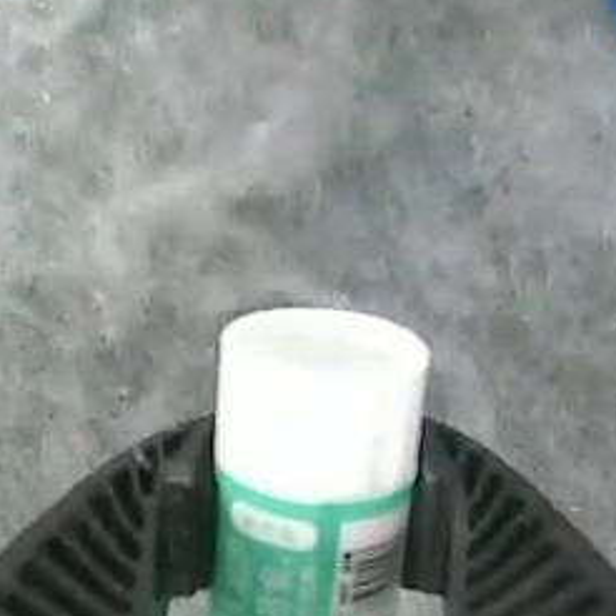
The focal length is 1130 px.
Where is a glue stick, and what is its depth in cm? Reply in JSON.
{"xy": [321, 389], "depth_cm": 11.2}
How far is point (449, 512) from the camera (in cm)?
11.7
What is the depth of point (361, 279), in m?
0.174
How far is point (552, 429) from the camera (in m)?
0.173
